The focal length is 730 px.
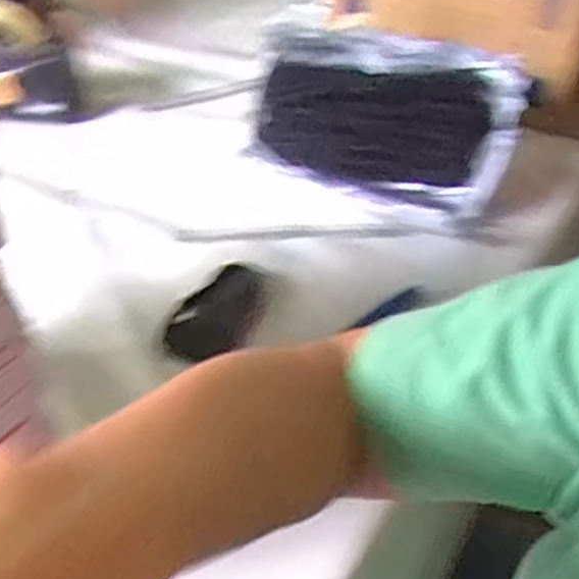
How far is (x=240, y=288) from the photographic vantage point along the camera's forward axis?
64.7 centimetres

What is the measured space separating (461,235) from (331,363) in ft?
1.425

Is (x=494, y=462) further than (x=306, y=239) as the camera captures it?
No

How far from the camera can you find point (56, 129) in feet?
2.971

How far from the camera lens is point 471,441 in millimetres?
261

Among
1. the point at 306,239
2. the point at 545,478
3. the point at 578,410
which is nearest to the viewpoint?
the point at 578,410

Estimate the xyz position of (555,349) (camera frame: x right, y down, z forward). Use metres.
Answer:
(0.087, 0.020, 0.241)

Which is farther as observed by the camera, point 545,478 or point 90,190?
point 90,190

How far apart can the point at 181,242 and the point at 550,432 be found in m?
0.490

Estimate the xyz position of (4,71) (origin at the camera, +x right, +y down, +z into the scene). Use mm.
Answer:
(-338, -258, 871)

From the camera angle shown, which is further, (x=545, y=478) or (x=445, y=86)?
(x=445, y=86)

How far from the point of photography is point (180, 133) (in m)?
0.842

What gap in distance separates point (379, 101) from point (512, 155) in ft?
0.506

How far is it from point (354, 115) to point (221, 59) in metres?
0.327

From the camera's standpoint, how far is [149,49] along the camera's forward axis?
1068 millimetres

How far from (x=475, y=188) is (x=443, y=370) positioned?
1.623ft

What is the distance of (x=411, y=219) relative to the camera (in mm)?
691

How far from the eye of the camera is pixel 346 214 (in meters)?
0.717

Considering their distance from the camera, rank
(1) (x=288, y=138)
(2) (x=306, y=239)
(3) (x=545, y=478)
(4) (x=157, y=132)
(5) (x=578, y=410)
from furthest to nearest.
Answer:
(4) (x=157, y=132) → (1) (x=288, y=138) → (2) (x=306, y=239) → (3) (x=545, y=478) → (5) (x=578, y=410)

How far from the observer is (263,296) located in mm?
652

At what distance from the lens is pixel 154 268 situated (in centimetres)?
68.5

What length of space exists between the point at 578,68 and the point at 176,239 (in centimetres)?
59.3

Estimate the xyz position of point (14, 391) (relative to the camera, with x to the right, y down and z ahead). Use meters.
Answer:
(-0.178, 0.066, 0.465)
